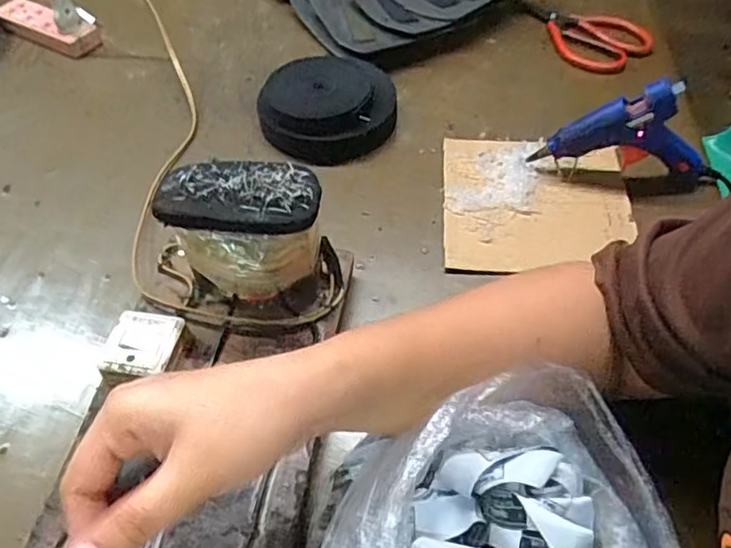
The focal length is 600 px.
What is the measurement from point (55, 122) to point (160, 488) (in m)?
0.51

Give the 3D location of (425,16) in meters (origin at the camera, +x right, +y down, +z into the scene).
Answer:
(0.067, -0.289, 0.670)

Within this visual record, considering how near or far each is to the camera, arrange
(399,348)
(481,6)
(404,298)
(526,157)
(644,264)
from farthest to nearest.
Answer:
1. (481,6)
2. (526,157)
3. (404,298)
4. (644,264)
5. (399,348)

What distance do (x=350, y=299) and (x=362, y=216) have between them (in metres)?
0.09

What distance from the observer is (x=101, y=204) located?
538 millimetres

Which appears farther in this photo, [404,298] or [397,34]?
[397,34]

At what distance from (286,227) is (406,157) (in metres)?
0.23

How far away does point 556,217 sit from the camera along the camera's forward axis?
1.680 ft

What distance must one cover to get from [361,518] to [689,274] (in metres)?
0.20

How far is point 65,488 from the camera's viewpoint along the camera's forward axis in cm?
24.0

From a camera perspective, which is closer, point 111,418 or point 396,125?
point 111,418

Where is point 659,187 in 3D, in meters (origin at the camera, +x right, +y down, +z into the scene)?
(0.261, -0.076, 0.530)

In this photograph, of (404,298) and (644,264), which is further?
(404,298)

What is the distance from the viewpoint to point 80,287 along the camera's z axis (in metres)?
0.48

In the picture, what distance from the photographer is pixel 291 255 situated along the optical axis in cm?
38.0

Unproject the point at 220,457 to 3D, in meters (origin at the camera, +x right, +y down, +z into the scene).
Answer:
(-0.057, 0.073, 0.237)

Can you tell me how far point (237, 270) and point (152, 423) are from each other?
0.15 meters

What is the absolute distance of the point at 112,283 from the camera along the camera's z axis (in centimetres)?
47.6

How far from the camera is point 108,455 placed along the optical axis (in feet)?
0.80

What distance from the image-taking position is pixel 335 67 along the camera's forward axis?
577mm

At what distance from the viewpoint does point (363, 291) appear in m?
0.47

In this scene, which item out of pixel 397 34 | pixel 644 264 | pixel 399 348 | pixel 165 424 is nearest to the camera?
pixel 165 424

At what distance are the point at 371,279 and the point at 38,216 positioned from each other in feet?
0.99
